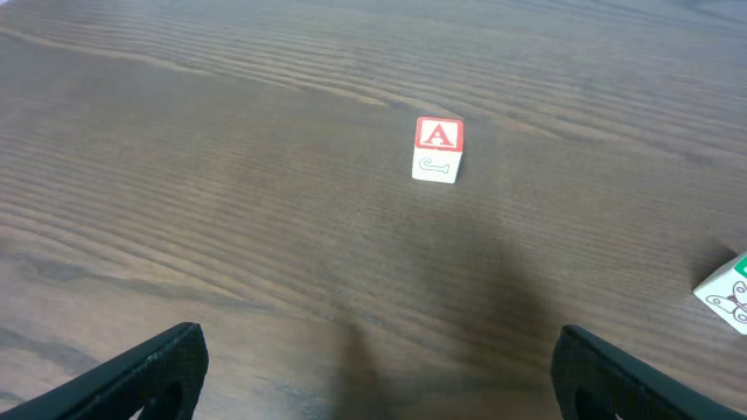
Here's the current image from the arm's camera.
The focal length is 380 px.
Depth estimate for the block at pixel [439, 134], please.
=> Roughly 24.2 centimetres.
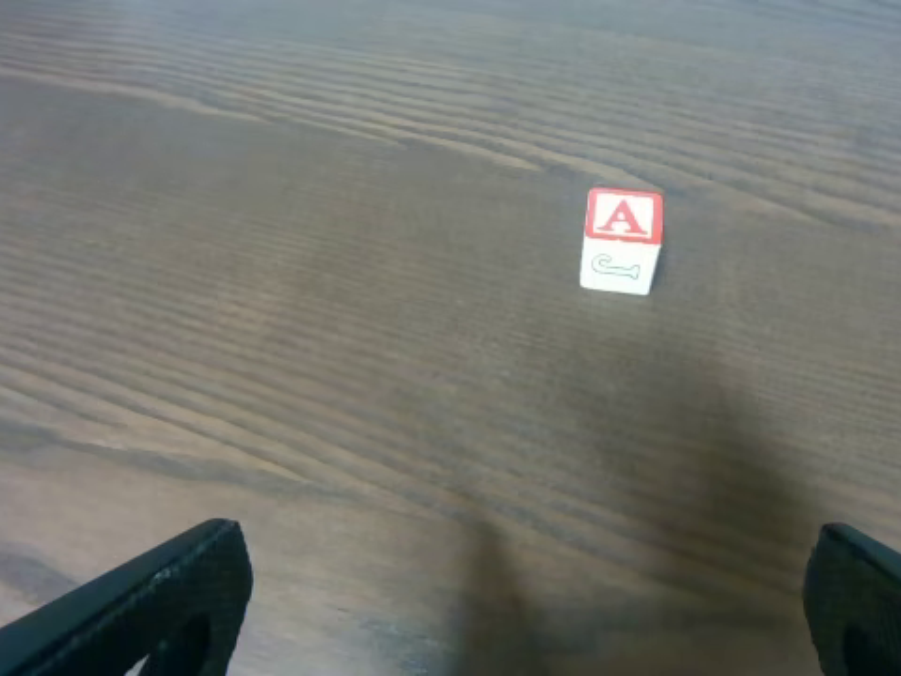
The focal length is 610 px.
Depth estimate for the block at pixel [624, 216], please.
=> Roughly 24.2 centimetres.
